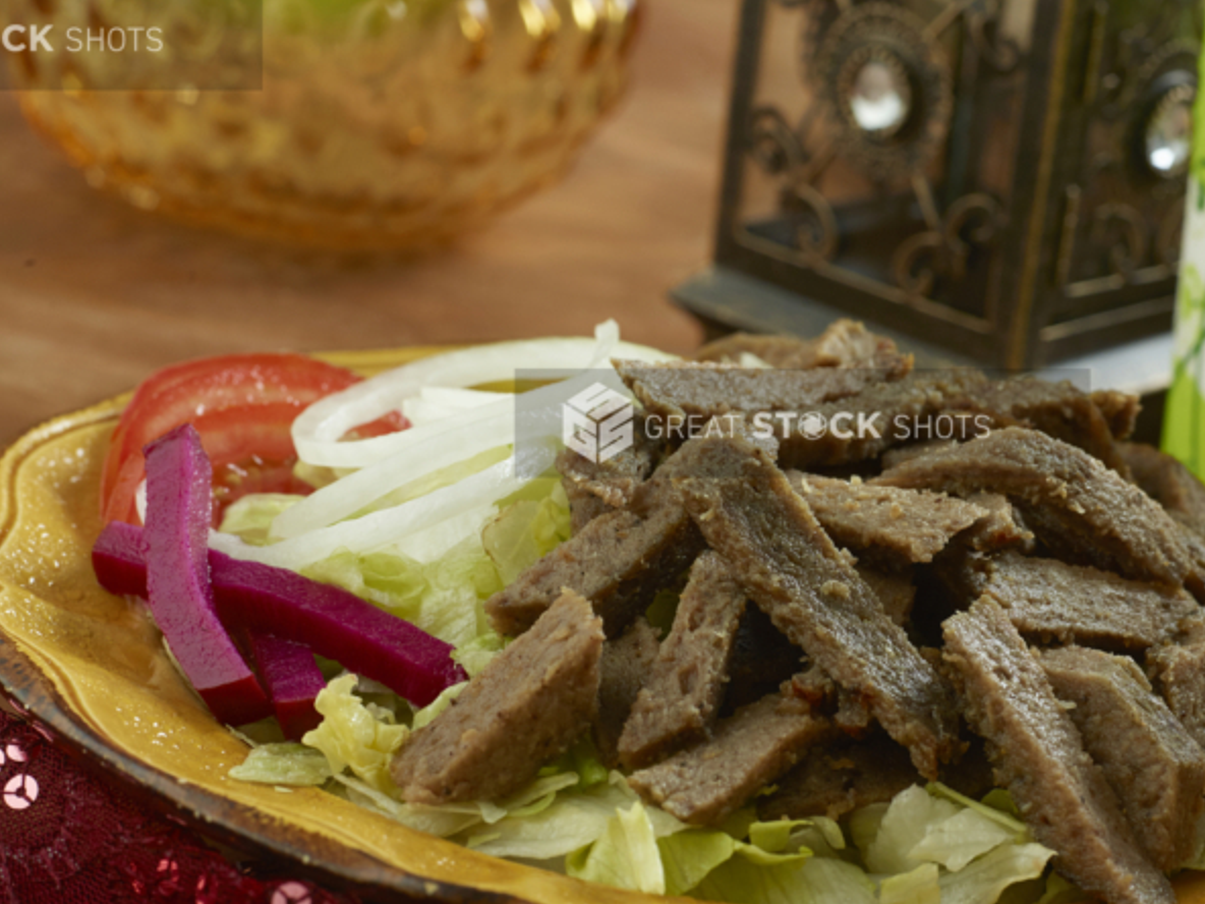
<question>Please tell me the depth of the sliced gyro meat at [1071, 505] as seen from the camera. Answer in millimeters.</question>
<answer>Looks like 573 mm.</answer>
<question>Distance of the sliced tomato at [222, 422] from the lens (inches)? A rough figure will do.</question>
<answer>Its depth is about 24 in.</answer>
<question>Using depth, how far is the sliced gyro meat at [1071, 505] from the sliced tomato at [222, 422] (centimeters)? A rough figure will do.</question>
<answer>Roughly 18 cm.</answer>
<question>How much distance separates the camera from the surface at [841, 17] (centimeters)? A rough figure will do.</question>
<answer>Maybe 71 cm.</answer>
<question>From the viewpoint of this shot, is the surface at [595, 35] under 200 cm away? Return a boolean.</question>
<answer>true</answer>
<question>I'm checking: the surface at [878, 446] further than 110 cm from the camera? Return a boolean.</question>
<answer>false</answer>
